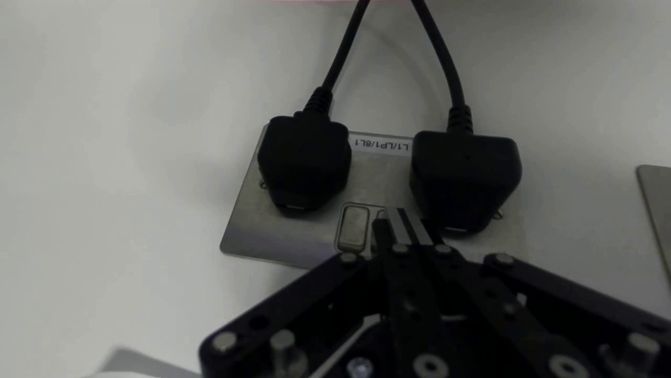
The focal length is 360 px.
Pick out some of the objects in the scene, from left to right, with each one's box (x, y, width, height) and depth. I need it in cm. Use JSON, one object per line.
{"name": "black power plug", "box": [257, 87, 95, 124], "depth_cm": 17.8}
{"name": "black power plug", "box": [410, 106, 112, 127], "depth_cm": 16.2}

